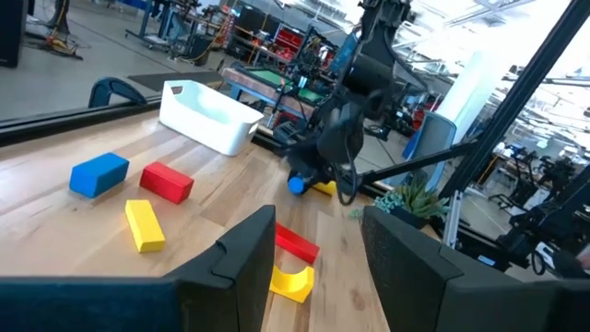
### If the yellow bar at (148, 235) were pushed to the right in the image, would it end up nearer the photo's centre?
yes

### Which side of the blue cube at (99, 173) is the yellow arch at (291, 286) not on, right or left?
left

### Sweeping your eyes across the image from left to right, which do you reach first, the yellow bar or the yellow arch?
the yellow bar

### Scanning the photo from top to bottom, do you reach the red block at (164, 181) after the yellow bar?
no

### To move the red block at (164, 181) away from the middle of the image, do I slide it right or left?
left

